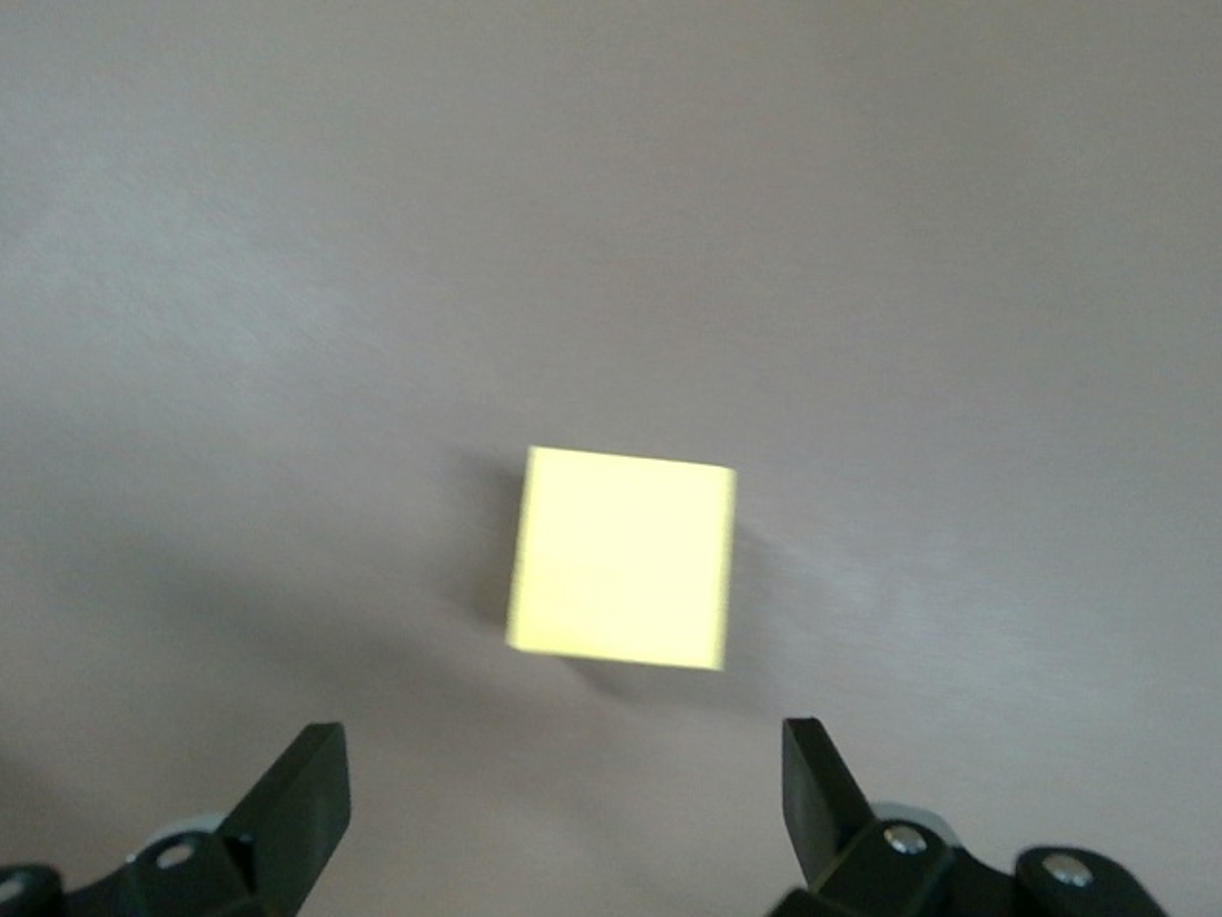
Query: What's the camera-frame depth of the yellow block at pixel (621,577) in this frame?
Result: The yellow block at pixel (621,577) has a depth from the camera of 21.5 cm.
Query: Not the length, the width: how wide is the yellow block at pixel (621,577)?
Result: The yellow block at pixel (621,577) has a width of 6.2 cm.
